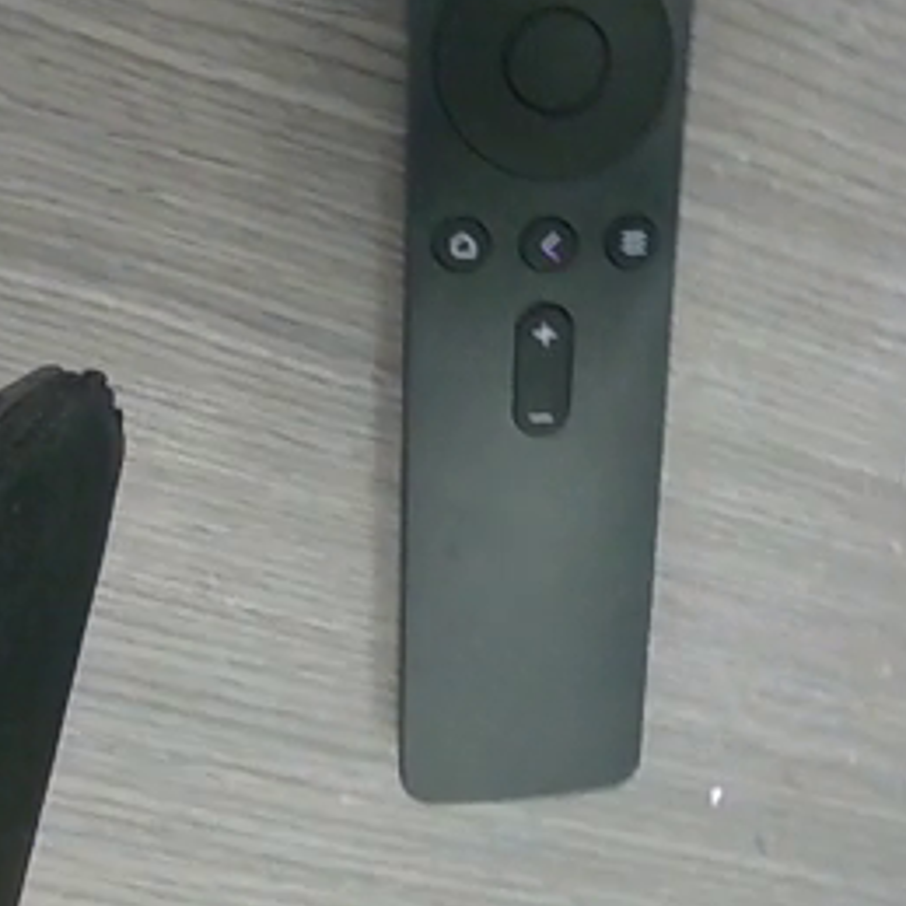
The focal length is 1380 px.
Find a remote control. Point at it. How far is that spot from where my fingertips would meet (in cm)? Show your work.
Where the fingertips would meet: pixel (514, 421), depth ~ 14.9 cm
Remote control: pixel (543, 313), depth ~ 18.9 cm
Ahead = object depth - fingertip depth = 18.9 - 14.9 = 4.0 cm
Right of the fingertips ~ 0.3 cm
Down from the fingertips ~ -1.0 cm
Distance = sqrt(ahead**2 + right**2 + down**2) = sqrt(4.0**2 + 0.3**2 + (-1.0)**2) = 4.1 cm
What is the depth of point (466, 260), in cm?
18.6
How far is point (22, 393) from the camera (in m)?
0.14
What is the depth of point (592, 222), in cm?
18.8
